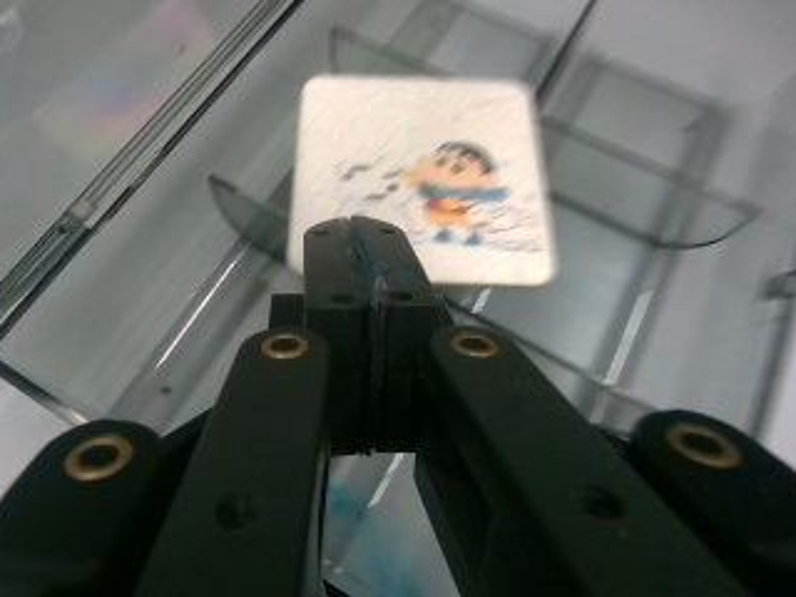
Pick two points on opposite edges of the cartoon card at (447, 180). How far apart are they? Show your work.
Real span: about 5.8 cm
Endpoints: (293, 176), (545, 184)
Span in pixels = sqrt((545 - 293)^2 + (184 - 176)^2) = 252 px
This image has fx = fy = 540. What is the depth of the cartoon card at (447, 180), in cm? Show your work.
Distance from the camera = focal length * real span / span in pixels = 540 * 5.8 / 252 = 12.4 cm
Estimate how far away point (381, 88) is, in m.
0.137
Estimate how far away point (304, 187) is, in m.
0.125
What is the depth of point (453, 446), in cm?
7.3
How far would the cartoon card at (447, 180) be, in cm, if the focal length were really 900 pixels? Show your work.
Distance from the camera = focal length * real span / span in pixels = 900 * 5.8 / 252 = 20.7 cm
